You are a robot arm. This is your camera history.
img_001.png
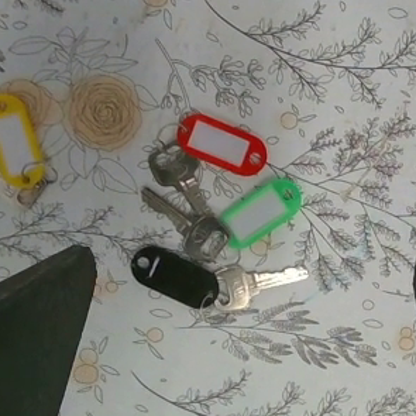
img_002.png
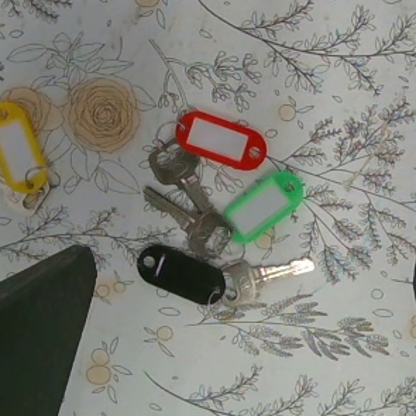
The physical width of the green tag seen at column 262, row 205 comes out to 24 millimeters.
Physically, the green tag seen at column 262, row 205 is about 43 millimeters in length.
